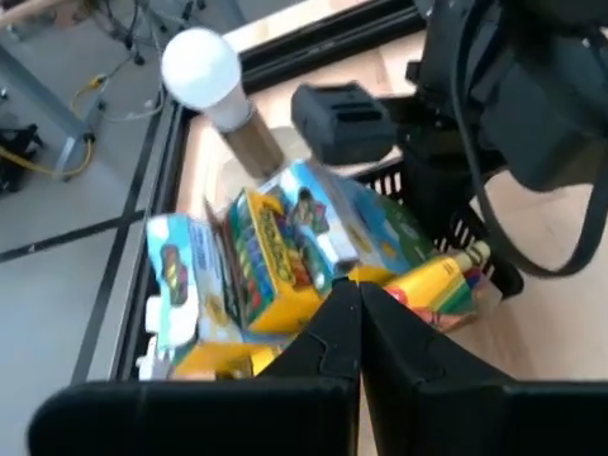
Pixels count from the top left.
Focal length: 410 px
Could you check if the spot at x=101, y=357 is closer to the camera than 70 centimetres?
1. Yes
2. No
2
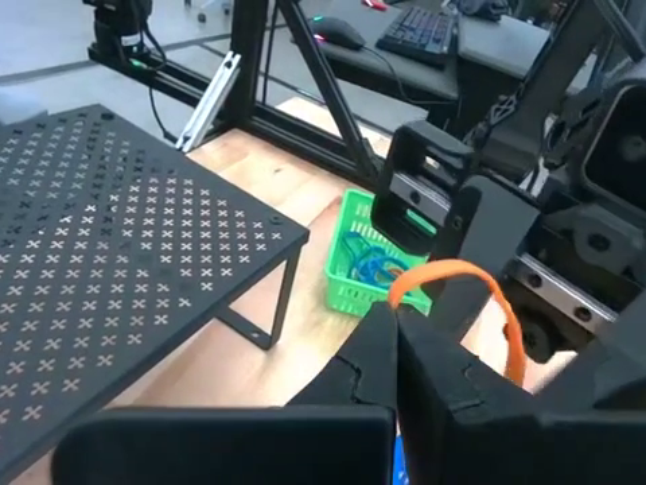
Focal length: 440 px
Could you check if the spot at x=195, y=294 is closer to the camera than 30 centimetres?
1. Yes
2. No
1
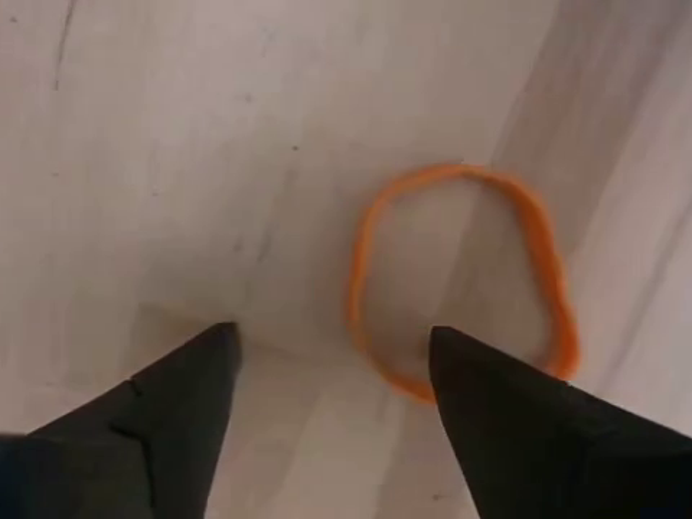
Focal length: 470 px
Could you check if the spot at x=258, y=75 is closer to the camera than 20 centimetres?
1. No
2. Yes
2
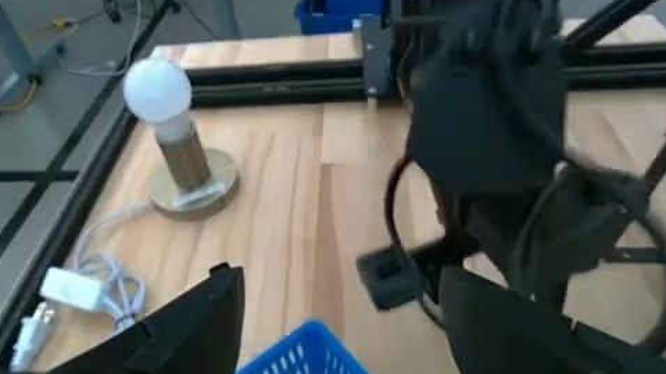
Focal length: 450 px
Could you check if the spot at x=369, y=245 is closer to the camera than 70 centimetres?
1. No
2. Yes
2
